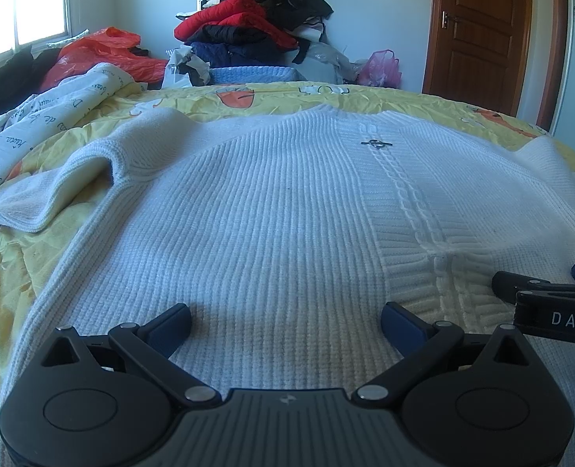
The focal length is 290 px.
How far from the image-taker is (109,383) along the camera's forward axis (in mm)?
55

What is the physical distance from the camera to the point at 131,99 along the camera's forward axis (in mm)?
485

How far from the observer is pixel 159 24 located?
71.99 inches

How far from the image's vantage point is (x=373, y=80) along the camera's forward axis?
170.1 cm

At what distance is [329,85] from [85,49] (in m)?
0.75

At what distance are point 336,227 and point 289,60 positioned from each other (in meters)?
1.67

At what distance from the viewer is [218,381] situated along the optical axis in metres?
0.11

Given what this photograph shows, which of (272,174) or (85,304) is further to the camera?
(272,174)

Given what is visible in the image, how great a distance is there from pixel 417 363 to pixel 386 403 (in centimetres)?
1.9

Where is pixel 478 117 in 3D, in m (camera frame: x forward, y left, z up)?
(0.495, -0.403, 0.247)

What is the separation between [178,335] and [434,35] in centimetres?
238.7

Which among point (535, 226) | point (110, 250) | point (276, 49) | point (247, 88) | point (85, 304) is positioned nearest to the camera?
point (85, 304)

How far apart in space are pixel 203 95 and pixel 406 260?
16.54 inches

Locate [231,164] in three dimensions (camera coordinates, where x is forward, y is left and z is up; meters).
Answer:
(0.264, 0.052, 0.064)

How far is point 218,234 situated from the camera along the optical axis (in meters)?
0.18

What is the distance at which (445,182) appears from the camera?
255 mm

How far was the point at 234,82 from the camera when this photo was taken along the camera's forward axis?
29.07 inches

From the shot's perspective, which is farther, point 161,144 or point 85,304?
point 161,144

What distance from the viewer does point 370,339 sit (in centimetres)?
13.0

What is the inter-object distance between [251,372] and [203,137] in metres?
0.27

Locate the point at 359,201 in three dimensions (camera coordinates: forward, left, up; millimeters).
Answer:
(221, -55, 25)

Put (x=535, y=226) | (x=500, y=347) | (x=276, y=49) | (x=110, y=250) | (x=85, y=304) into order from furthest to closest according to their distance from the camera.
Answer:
1. (x=276, y=49)
2. (x=535, y=226)
3. (x=110, y=250)
4. (x=85, y=304)
5. (x=500, y=347)

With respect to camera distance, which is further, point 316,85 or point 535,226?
point 316,85
